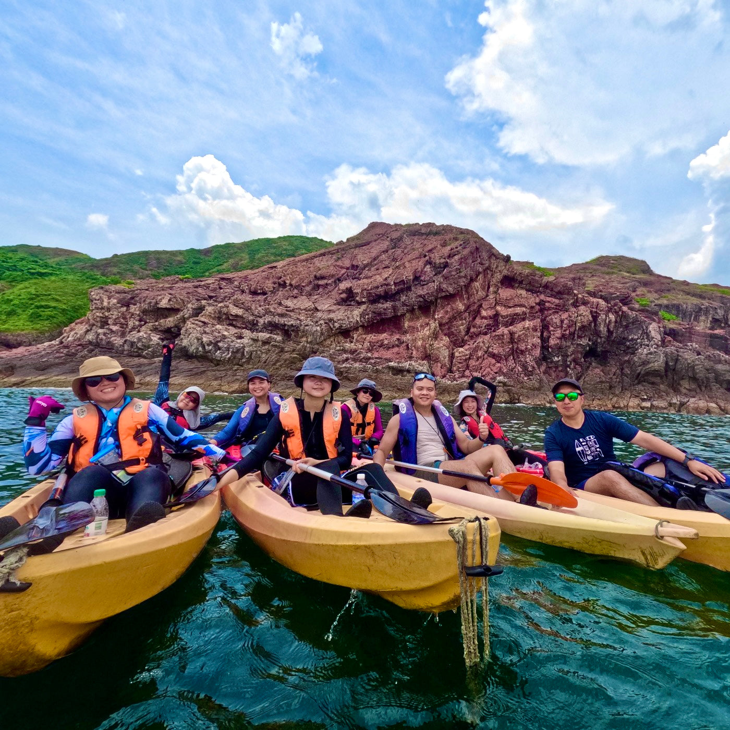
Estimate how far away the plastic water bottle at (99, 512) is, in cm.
280.3
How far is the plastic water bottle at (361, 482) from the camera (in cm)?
378.5
